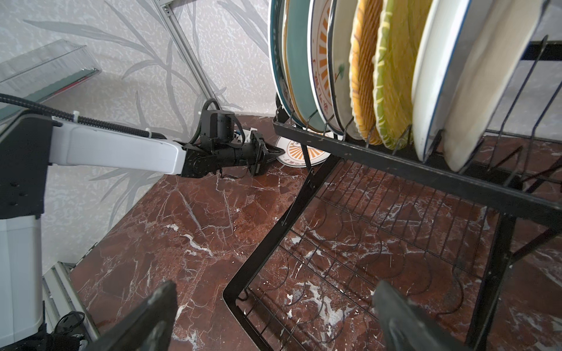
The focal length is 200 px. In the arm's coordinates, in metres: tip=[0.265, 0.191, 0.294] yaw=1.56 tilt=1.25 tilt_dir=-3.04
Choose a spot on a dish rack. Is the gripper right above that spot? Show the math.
Dish rack: at (365, 152)
Where the gripper would land: (329, 349)
Offset right in the picture ≈ 0.078 m
Offset up in the picture ≈ 0.110 m
Picture right, in the arm's axes = (cos(yaw), sin(yaw)) = (cos(1.56), sin(1.56)) = (0.011, 1.000)
Picture up, in the arm's axes = (-sin(yaw), cos(yaw)) = (-1.000, 0.011)
Move = offset right × picture right + offset up × picture up = 0.078 × (0.011, 1.000) + 0.110 × (-1.000, 0.011) = (-0.109, 0.079) m
Target = tip + move = (0.265, 0.191) + (-0.109, 0.079) = (0.156, 0.270) m
Length of the move = √((-0.109)² + 0.079²) = 0.135 m
Lined up (within 0.02 m)? 0.135 ≥ 0.02, so no
